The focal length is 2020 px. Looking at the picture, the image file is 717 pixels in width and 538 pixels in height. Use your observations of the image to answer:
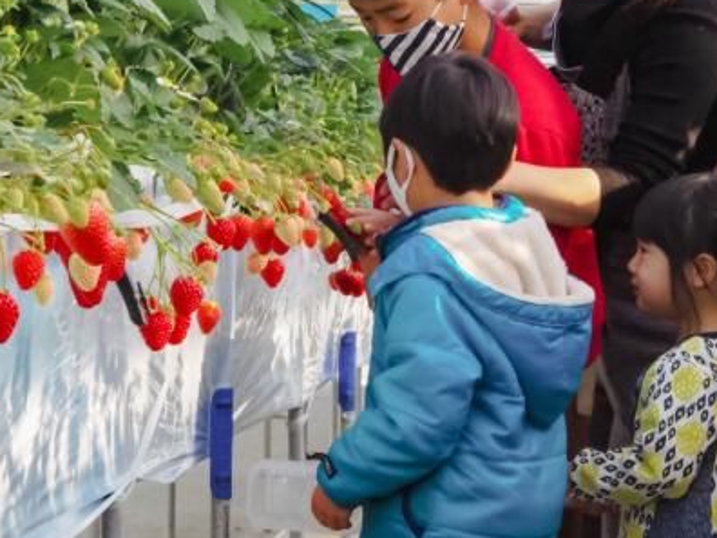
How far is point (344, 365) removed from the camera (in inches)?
212

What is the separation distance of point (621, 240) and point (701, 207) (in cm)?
22

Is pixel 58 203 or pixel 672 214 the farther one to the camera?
pixel 672 214

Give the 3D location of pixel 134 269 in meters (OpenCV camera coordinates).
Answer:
(-0.33, 0.00, 2.97)

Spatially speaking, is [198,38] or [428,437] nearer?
[428,437]

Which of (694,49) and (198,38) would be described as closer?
(694,49)

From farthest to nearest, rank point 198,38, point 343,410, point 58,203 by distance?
point 343,410
point 198,38
point 58,203

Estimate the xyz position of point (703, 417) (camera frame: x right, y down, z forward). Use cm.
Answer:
(47, 20, 273)

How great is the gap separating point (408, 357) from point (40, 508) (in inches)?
22.5

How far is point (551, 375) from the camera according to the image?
2503 millimetres

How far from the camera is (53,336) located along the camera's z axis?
2635mm

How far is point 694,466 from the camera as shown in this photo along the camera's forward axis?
9.01 feet

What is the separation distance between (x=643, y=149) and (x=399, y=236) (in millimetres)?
371

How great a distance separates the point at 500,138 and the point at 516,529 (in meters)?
0.49

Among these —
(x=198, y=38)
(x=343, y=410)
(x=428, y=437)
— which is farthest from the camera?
(x=343, y=410)

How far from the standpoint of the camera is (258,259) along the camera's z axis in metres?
3.22

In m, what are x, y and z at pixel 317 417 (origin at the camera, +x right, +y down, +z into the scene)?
(-0.23, 0.83, 11.26)

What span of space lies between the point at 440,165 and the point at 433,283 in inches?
6.3

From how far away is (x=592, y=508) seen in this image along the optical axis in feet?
9.17

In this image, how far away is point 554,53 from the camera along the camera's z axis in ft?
9.43

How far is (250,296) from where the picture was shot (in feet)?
13.1

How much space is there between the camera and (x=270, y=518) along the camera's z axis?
2844 mm

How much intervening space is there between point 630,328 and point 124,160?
0.85 metres
